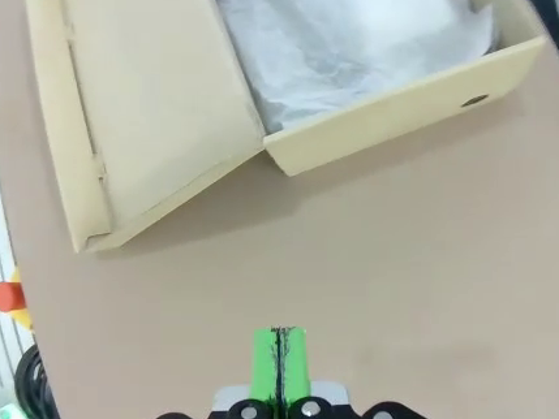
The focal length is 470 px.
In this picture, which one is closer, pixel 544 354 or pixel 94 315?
pixel 544 354

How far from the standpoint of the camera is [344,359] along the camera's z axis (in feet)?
1.273

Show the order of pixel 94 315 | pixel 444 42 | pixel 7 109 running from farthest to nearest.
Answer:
pixel 7 109 → pixel 94 315 → pixel 444 42

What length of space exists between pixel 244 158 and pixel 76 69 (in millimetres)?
286

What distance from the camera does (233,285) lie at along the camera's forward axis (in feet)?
1.352

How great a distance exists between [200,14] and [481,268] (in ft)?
0.997

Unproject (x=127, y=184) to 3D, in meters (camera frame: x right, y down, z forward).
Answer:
(-0.137, -0.023, 0.410)

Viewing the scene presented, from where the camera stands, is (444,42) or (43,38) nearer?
(444,42)

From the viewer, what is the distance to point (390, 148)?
40.2cm

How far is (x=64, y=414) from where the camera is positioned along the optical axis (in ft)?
1.401

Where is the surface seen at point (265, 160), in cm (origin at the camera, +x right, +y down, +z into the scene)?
(-1.3, -4.4, 41.9)

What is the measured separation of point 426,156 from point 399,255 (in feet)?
0.291

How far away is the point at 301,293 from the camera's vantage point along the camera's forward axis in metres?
0.401

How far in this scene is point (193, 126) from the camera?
1.070 ft

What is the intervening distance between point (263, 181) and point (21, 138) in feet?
0.946

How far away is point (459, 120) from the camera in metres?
0.394

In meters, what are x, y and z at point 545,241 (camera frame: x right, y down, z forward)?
(0.234, 0.027, 0.370)

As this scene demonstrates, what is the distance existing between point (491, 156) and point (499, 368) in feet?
0.605

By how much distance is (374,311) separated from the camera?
1.276ft

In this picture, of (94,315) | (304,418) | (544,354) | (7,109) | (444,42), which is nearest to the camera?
(304,418)

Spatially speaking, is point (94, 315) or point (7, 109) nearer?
point (94, 315)

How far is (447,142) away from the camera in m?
0.394

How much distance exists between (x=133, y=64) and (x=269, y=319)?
0.823 ft
